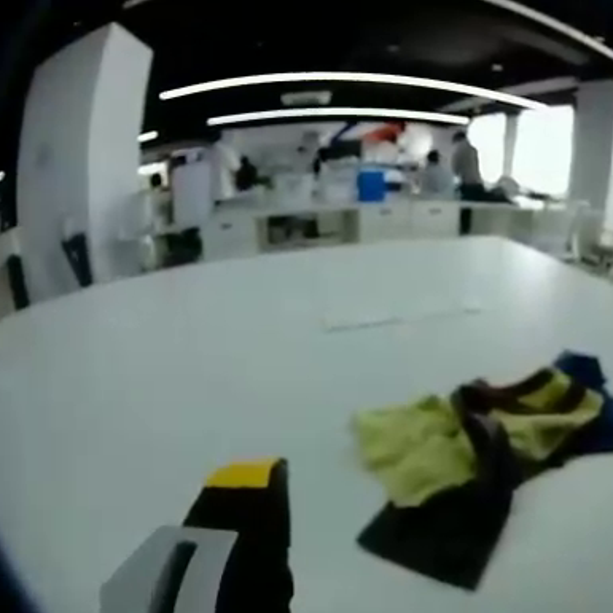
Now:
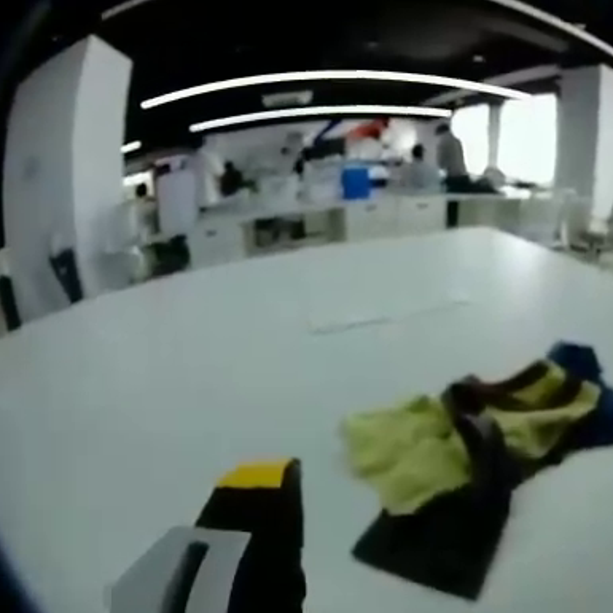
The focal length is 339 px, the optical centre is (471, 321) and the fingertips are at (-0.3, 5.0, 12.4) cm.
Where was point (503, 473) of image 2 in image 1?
[506, 473]
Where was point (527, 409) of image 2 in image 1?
[533, 413]
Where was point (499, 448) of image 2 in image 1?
[503, 448]
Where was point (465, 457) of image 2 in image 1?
[471, 455]
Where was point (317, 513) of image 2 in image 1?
[323, 504]
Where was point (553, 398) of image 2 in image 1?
[557, 404]
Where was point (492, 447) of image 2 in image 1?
[497, 447]
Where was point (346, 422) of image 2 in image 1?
[357, 418]
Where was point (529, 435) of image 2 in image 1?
[533, 437]
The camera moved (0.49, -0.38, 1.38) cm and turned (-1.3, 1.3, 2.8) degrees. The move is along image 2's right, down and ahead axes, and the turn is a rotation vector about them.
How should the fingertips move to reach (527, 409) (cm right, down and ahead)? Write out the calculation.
In image 1: (533, 413)
Lens distortion: small
Corrected for the turn = (533, 413) rotated by (1.3, -1.3, -2.8) degrees = (529, 402)
Parallax in y = 402 − 409 = -7 px, too small to triangulate
Estimated depth ≈ 32.3 cm
Right of the camera ≈ 5.6 cm
Down from the camera ≈ 8.7 cm
Offset = (right, down, depth) − fingertips = (5.6, 8.7, 32.3) − (-0.3, 5.0, 12.4) = (5.9, 3.7, 19.9) cm
If I closed now, would that point be between the fingertips? no
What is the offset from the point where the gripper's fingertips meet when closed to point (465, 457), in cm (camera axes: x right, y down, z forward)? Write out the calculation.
In image 1: (471, 455)
Lens distortion: small
Corrected for the turn = (471, 455) rotated by (1.3, -1.3, -2.8) degrees = (470, 446)
Parallax in y = 446 − 457 = -11 px
Pixels from centre = 446 − 321 = 125 px
Depth = (focal length × move down − pixels from centre × move ahead) / parallax = (339 × (-0.38) − 125 × 1.38) / (-11) = (-128.82 − 172.5) / (-11) = -301.32 / (-11) = 27.4 cm
Right of the camera ≈ -0.5 cm
Down from the camera ≈ 11.7 cm
Offset = (right, down, depth) − fingertips = (-0.5, 11.7, 27.4) − (-0.3, 5.0, 12.4) = (-0.2, 6.7, 15.0) cm
If I closed now, would that point be between the fingertips? no
